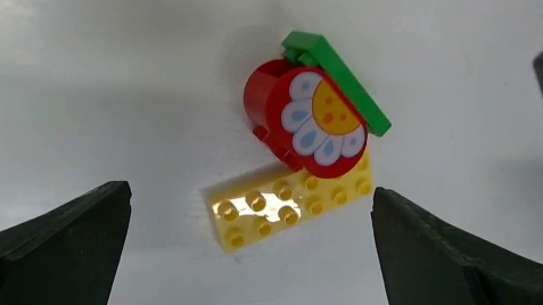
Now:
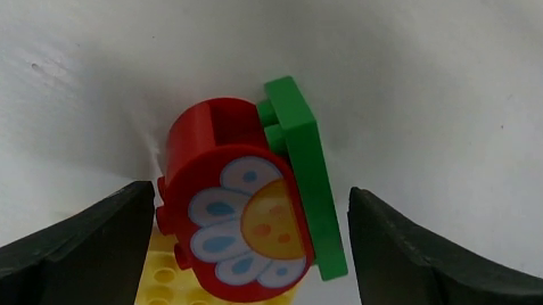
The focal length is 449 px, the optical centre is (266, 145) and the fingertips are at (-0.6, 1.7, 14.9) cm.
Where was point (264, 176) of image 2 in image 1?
[312, 82]
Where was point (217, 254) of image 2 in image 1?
[311, 146]
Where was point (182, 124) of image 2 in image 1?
[250, 87]
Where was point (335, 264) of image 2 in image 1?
[380, 122]
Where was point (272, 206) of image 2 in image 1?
[326, 99]
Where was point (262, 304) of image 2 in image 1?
[352, 176]
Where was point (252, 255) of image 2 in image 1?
[330, 138]
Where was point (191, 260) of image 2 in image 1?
[299, 158]
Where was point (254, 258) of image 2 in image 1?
[333, 139]
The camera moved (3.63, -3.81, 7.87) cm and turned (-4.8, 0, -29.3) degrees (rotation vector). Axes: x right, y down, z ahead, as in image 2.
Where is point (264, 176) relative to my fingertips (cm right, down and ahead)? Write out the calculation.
Match in image 1: (312, 82)
Lens distortion: small
With the camera's turn undone = (312, 82) rotated by (4.8, 0, 29.3) degrees = (347, 76)
Shift in y = 76 - 176 = -100 px
Pixels from centre = 76 - 145 = -69 px
Depth = (focal length × move down - pixels from centre × move ahead) / shift = (449 × (-3.81) - (-69) × 7.87) / (-100) = (-1710.69 - (-543.03)) / (-100) = -1167.66 / (-100) = 11.7 cm
Right of the camera = (x - centre x) × depth / focal length = (264 - 266) × 11.7 / 449 = -0.1 cm
Down from the camera = (y - centre y) × depth / focal length = (176 - 145) × 11.7 / 449 = 0.8 cm
From the fingertips = (right, down, depth) - fingertips = (-0.1, 0.8, 11.7) - (-0.6, 1.7, 14.9) = (0.5, -0.9, -3.2) cm
If I closed now, would that point be between the fingertips? no
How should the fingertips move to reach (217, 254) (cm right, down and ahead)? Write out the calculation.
Match in image 1: (311, 146)
Lens distortion: small
With the camera's turn undone = (311, 146) rotated by (4.8, 0, 29.3) degrees = (314, 132)
Shift in y = 132 - 254 = -122 px
Pixels from centre = 132 - 145 = -13 px
Depth = (focal length × move down - pixels from centre × move ahead) / shift = (449 × (-3.81) - (-13) × 7.87) / (-122) = (-1710.69 - (-102.31)) / (-122) = -1608.38 / (-122) = 13.2 cm
Right of the camera = (x - centre x) × depth / focal length = (217 - 266) × 13.2 / 449 = -1.4 cm
Down from the camera = (y - centre y) × depth / focal length = (254 - 145) × 13.2 / 449 = 3.2 cm
From the fingertips = (right, down, depth) - fingertips = (-1.4, 3.2, 13.2) - (-0.6, 1.7, 14.9) = (-0.8, 1.5, -1.7) cm
If I closed now, would that point be between the fingertips? yes
